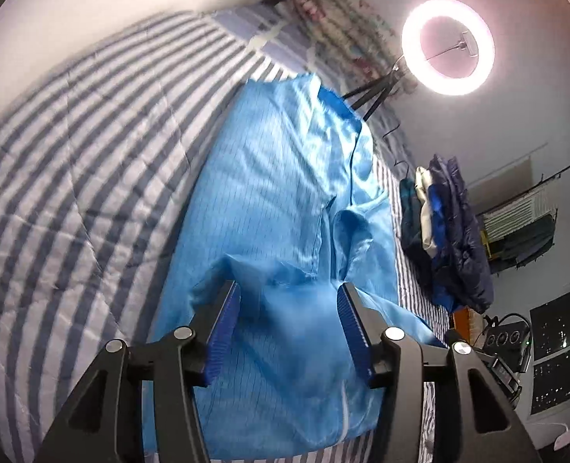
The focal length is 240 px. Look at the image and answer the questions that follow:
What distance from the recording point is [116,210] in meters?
0.142

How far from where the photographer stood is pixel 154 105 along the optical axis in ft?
0.614

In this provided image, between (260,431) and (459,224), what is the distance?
1.599 ft

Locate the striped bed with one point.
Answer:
[71,174]

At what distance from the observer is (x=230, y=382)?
130mm

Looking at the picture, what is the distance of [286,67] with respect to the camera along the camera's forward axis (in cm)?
44.0

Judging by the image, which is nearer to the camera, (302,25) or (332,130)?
(332,130)

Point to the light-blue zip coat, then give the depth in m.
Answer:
[286,198], 0.227 m

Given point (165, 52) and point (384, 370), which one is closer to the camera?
point (384, 370)

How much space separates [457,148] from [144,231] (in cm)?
202.4

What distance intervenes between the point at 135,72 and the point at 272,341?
0.968 feet

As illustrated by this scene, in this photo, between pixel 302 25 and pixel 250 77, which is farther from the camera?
pixel 302 25

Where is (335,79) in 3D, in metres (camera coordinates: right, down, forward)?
(0.167, -0.506, 0.672)

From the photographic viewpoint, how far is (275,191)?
22.1 centimetres

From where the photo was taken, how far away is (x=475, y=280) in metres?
0.366

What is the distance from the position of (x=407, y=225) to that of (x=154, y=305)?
535 mm

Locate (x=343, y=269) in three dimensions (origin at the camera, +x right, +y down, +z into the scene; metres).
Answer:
(0.064, 0.042, 0.255)

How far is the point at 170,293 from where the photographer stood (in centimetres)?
13.3

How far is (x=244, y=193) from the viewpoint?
196 millimetres
